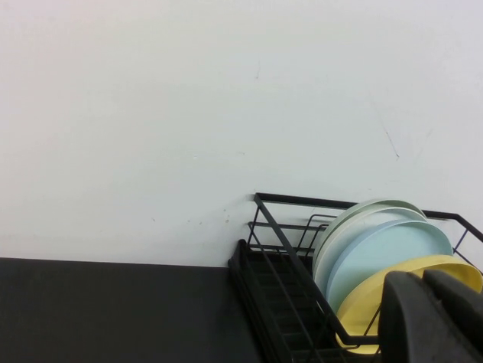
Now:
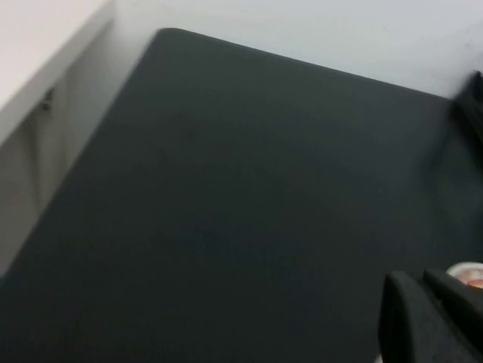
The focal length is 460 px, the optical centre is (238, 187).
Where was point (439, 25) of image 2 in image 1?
[197, 210]
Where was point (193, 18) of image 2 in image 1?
out of view
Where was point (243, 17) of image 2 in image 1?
[6, 230]
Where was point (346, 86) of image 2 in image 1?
[123, 282]
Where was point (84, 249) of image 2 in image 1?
out of view
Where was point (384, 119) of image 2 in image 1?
[160, 313]
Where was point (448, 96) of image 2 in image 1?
[222, 264]
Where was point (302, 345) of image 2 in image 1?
out of view
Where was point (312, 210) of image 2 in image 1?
out of view
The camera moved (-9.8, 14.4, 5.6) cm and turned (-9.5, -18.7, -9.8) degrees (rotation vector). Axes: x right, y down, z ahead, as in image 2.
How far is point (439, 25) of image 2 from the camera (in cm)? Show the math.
In image 1: (197, 210)
Lens distortion: small
With the camera's turn undone = (197, 210) rotated by (9.5, 18.7, 9.8) degrees = (352, 138)
Parallax in y = 138 - 25 = 113 px
Pixels from centre = 138 - 187 = -49 px
Depth = (focal length · move down - pixels from centre · move ahead) / parallax = (460 · 14.4 - (-49) · 5.6) / 113 = (6624 - (-274.4)) / 113 = 6898.4 / 113 = 61.0 cm
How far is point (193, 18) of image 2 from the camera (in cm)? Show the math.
In image 1: out of view, so can't triangulate
Estimated depth ≈ 63.7 cm
